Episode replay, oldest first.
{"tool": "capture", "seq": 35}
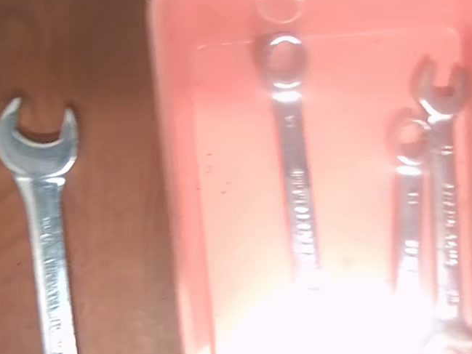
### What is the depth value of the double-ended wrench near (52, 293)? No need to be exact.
23 cm

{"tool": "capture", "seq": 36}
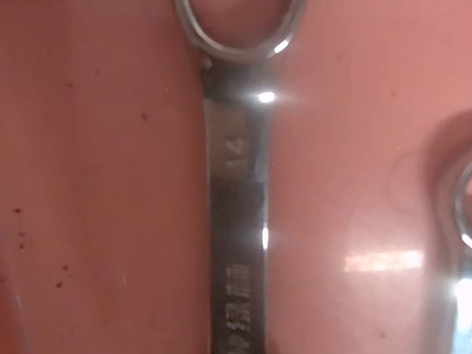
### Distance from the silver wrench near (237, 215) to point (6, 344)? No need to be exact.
6 cm

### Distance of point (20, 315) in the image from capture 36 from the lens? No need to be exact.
9 cm

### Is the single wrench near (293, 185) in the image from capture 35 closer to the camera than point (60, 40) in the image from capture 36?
nope

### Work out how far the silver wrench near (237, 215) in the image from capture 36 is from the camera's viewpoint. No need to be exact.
8 cm

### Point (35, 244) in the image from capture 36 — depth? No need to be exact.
9 cm

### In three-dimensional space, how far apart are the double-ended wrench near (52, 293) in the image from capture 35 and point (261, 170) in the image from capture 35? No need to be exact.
11 cm

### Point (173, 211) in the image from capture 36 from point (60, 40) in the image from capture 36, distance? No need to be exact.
4 cm

